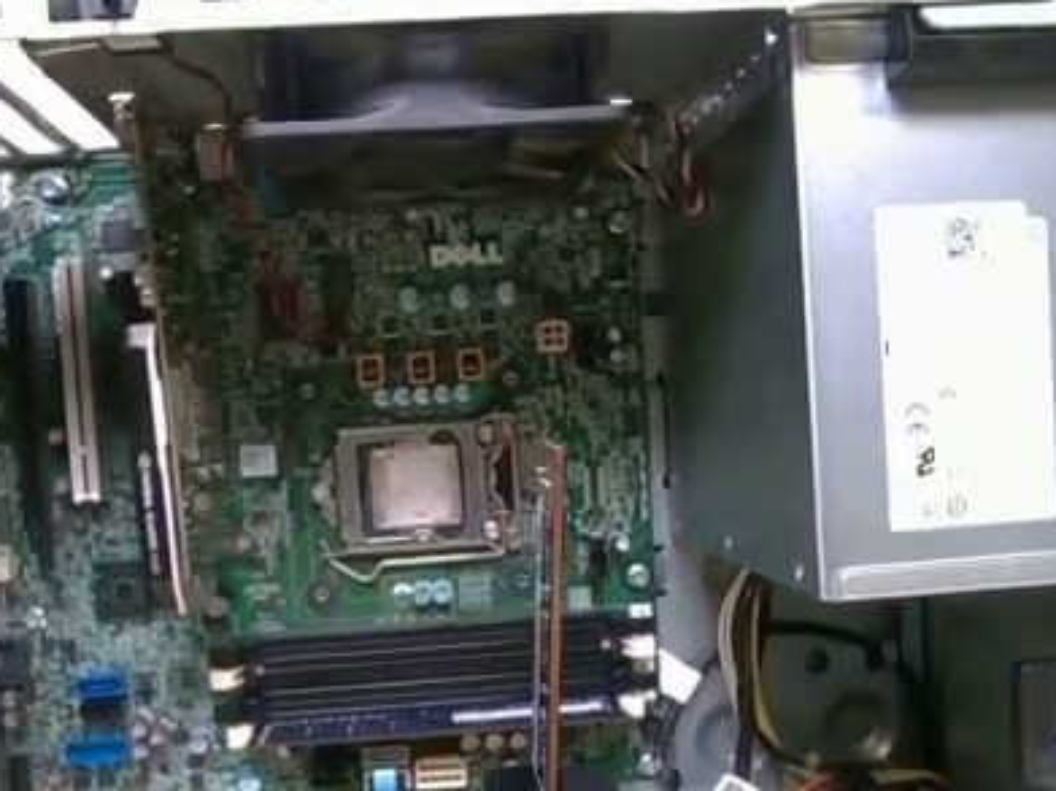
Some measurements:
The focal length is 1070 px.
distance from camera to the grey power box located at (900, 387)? I'd estimate 258mm.
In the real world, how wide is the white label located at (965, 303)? Around 43mm across.
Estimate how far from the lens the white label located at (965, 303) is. Maybe 257mm.
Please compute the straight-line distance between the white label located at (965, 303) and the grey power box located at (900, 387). The distance is about 26mm.
